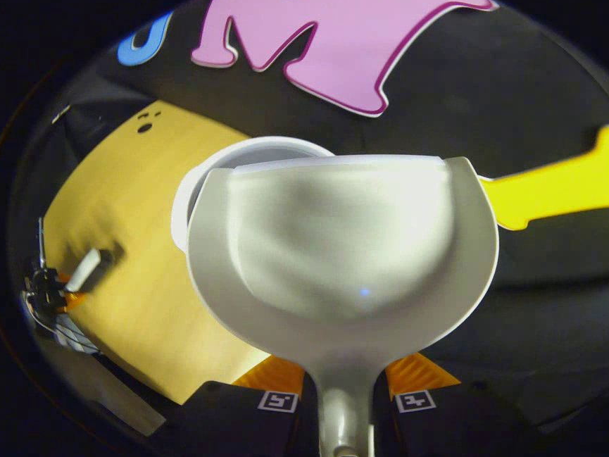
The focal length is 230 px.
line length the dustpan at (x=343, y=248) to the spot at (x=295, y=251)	4 centimetres
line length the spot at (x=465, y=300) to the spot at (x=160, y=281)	50 centimetres
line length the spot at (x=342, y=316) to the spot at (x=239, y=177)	15 centimetres
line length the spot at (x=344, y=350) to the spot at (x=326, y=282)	6 centimetres
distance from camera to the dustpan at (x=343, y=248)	16 centimetres
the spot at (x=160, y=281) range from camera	39 centimetres
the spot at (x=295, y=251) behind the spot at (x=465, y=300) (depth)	7 centimetres
